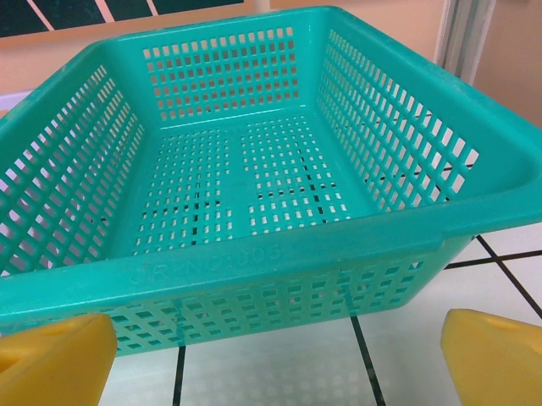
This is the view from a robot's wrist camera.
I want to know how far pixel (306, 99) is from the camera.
approximately 39.8 cm
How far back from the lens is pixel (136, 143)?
approximately 35.1 cm
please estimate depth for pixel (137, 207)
approximately 29.1 cm
